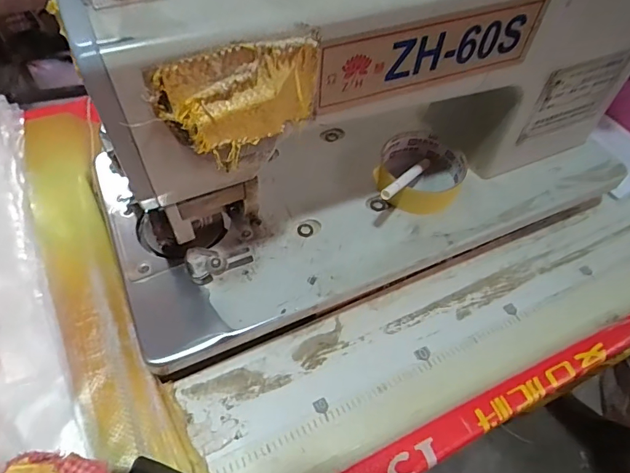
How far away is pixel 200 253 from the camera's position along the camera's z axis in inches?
14.43

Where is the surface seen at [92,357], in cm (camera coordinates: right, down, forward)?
(-17.0, 9.3, 33.4)

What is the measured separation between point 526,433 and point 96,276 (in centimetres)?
107.1

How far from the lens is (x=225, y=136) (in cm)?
24.4

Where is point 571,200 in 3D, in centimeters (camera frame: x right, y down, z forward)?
(25.2, -3.5, 43.0)

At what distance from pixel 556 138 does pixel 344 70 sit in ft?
0.945

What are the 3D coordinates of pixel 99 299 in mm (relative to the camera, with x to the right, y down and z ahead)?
(-178, 52, 360)

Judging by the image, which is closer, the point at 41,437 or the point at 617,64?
the point at 41,437

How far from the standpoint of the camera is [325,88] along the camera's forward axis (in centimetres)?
26.5

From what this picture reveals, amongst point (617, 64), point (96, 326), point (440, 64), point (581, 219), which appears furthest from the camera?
point (581, 219)

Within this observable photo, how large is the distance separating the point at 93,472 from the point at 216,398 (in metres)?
0.141

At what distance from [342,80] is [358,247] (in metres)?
0.159

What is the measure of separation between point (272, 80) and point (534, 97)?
0.247 meters

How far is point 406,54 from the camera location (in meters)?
0.272

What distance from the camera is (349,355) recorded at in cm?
38.2

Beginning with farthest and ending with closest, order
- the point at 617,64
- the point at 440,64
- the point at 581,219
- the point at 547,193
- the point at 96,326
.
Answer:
the point at 581,219 > the point at 547,193 > the point at 617,64 > the point at 96,326 > the point at 440,64

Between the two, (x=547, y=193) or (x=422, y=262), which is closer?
(x=422, y=262)

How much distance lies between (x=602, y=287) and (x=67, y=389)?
1.594 ft

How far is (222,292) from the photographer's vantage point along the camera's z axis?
1.154 ft

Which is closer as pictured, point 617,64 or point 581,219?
point 617,64

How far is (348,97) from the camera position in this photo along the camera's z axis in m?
0.278

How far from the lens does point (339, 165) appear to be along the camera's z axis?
17.51 inches

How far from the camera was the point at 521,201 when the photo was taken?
1.385ft
